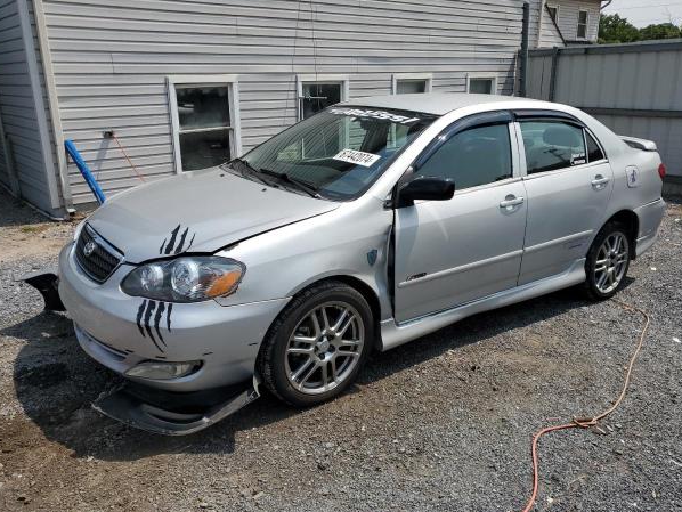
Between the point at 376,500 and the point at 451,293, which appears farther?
the point at 451,293

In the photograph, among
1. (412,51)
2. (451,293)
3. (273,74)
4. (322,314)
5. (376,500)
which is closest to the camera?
(376,500)

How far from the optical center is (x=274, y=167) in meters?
3.99

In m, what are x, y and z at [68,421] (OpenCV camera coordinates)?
(-1.45, 0.88, 3.20)

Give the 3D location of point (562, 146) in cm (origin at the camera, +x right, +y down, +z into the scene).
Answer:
(167, -82, 445)

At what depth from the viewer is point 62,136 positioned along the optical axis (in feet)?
23.9

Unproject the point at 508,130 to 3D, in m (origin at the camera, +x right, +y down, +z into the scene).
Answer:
(1.15, -0.87, 4.10)

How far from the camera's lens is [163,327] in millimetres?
2780

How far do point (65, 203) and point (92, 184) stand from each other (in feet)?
1.51

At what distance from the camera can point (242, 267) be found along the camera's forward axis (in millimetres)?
2895

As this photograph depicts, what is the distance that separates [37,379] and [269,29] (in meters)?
6.75

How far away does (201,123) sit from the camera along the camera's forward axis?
852 cm

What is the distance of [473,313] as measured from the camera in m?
4.00

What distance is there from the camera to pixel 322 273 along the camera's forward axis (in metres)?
3.12

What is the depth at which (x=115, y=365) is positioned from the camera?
301cm

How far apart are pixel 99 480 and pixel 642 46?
10.2m

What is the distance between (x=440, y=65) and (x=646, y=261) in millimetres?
6653

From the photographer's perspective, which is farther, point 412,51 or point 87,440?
point 412,51

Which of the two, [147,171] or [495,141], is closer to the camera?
[495,141]

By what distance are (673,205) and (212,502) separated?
334 inches

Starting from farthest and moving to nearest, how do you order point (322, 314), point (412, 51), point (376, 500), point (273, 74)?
point (412, 51), point (273, 74), point (322, 314), point (376, 500)

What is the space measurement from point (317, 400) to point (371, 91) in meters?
8.14

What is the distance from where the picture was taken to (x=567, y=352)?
13.4 feet
